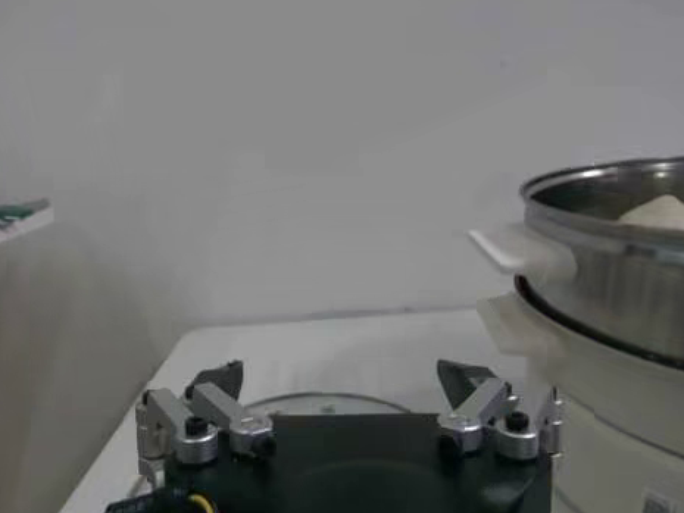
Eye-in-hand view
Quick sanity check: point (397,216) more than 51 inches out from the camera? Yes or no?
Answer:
no
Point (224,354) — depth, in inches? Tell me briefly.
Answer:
Estimated at 24.6 inches.
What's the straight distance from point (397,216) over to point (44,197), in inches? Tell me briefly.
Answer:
About 19.7 inches, straight-line.
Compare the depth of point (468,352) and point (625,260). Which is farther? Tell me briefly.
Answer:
Point (468,352), I'd say.
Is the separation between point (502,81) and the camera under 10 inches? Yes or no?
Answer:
no
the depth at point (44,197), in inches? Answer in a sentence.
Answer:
It's about 26.0 inches away.
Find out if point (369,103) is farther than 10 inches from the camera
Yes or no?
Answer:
yes
